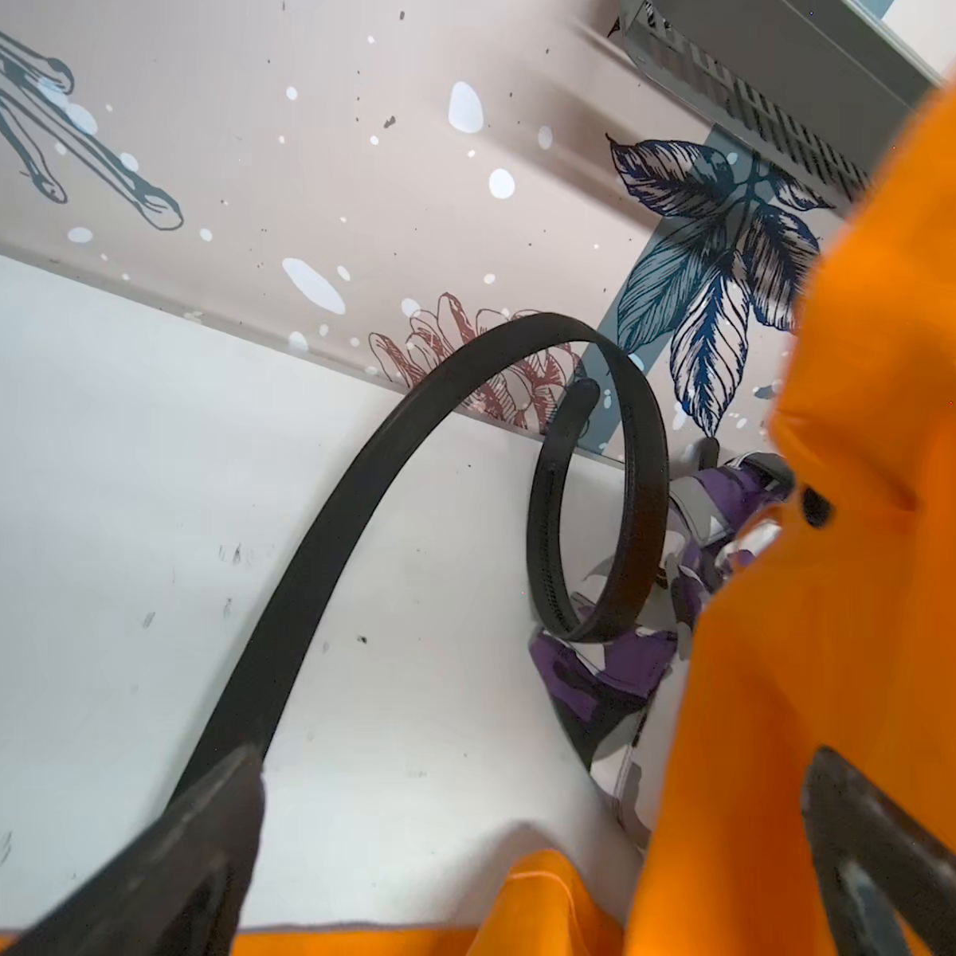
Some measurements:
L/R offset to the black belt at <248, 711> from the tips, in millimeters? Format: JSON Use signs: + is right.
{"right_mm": -155}
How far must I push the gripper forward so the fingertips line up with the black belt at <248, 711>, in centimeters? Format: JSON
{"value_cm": 14.6}
